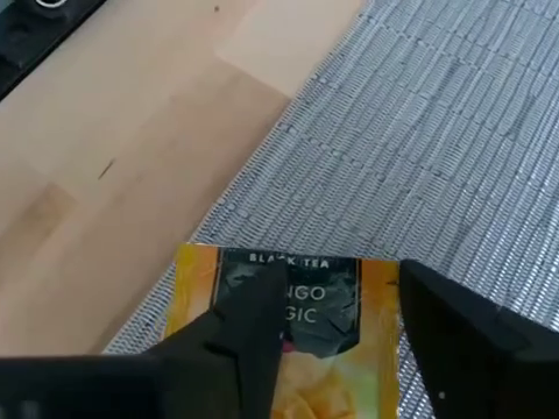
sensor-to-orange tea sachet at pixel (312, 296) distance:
11 cm
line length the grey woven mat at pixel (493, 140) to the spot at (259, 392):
13 cm
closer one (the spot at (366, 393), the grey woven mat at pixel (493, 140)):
The spot at (366, 393)
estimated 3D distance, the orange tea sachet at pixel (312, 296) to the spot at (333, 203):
4 cm
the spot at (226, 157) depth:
16 cm
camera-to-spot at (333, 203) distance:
15 cm
